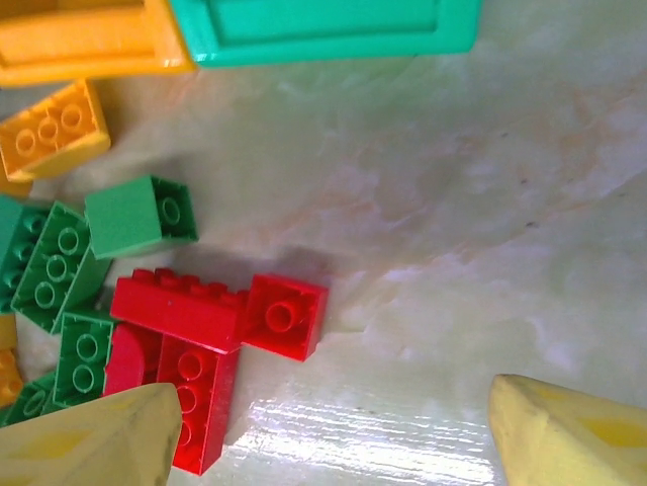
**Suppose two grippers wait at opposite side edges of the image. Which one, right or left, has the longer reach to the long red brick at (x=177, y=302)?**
right

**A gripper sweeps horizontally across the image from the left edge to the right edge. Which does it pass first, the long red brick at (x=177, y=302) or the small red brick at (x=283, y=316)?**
the long red brick

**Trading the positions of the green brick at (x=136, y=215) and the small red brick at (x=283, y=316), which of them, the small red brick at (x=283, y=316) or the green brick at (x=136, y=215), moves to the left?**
the small red brick

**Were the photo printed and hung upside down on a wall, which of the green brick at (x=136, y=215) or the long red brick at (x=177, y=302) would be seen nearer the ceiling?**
the long red brick

